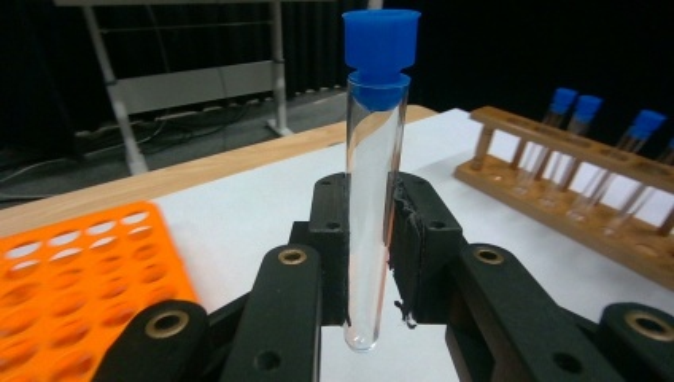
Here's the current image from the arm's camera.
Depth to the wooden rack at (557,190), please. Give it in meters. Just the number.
0.38

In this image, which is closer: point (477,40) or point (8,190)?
point (477,40)

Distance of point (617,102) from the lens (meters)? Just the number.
0.86

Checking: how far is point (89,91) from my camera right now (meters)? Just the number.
1.73

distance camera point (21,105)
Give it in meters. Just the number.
1.30

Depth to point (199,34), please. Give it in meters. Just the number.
1.77

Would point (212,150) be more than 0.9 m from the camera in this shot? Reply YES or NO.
YES

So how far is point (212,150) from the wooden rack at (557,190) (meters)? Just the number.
1.63

